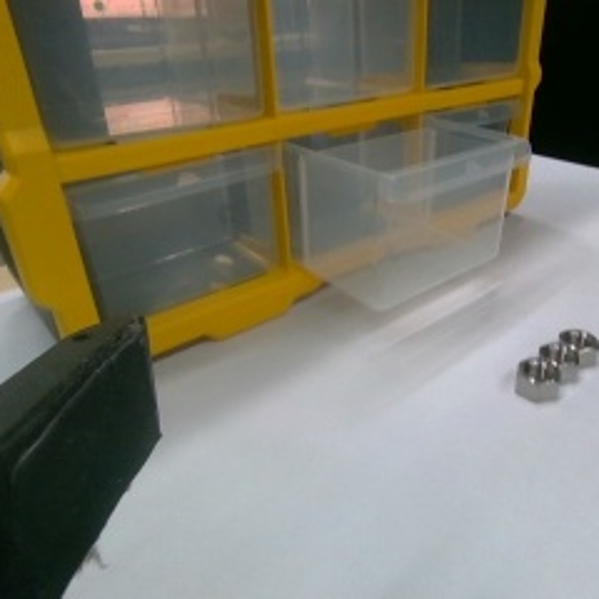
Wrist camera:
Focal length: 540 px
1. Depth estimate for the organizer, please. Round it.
11 inches
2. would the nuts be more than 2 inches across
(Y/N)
N
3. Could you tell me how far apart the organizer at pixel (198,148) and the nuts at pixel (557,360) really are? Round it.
9 inches
